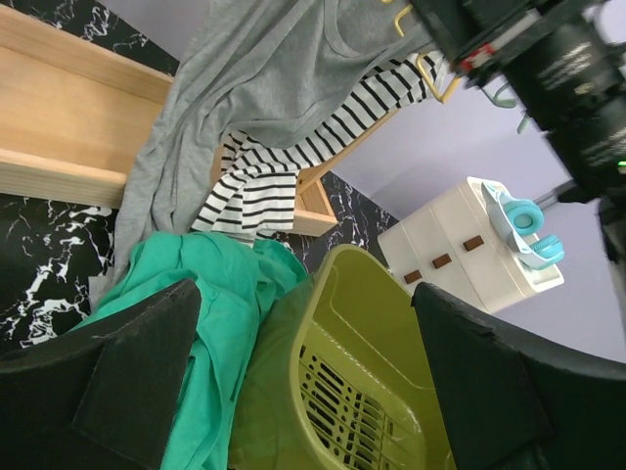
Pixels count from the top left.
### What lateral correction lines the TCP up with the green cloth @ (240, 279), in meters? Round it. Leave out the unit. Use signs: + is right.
-0.09

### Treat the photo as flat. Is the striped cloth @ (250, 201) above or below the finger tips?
above

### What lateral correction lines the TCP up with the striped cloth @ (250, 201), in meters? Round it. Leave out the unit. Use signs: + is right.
-0.09

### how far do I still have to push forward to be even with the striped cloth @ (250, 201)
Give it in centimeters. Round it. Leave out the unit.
32

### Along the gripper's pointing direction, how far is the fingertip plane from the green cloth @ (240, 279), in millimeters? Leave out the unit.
171

